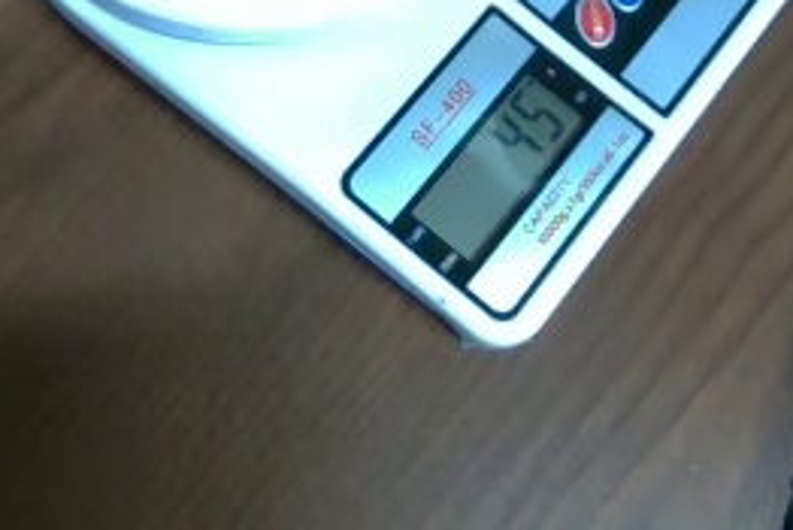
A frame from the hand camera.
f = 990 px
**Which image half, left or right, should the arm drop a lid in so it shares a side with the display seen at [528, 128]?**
right

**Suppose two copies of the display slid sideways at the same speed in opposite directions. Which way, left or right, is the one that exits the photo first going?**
right

